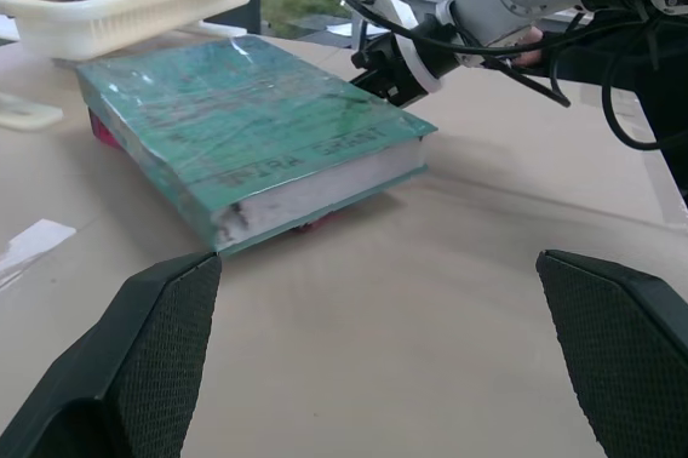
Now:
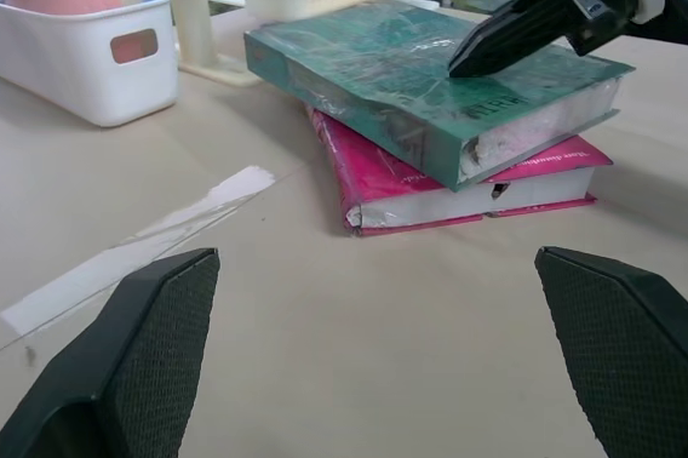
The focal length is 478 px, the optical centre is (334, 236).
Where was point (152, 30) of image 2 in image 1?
out of view
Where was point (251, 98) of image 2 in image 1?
[43, 143]
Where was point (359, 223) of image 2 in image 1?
hidden
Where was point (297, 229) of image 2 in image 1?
[94, 285]
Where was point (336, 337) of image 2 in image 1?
hidden
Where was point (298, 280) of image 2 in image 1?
hidden
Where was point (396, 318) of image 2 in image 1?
hidden
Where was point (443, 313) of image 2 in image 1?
[246, 347]
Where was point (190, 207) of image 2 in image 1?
out of view
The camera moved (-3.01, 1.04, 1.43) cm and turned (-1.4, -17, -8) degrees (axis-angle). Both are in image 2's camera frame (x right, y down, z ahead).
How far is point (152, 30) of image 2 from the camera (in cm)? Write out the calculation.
Match in image 1: out of view, so can't triangulate
Depth by eye ≈ 34.2 cm
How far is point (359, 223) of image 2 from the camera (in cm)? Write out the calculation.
Match in image 1: hidden, so can't triangulate
Depth by eye ≈ 26.2 cm
